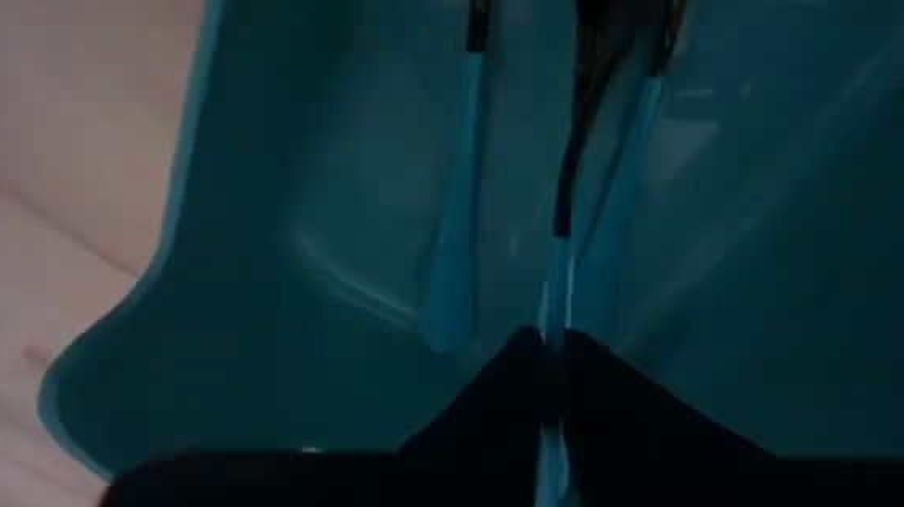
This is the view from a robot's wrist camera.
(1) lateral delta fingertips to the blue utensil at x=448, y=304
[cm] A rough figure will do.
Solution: Left by 3 centimeters
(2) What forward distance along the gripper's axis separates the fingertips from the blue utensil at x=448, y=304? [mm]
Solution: 60 millimeters
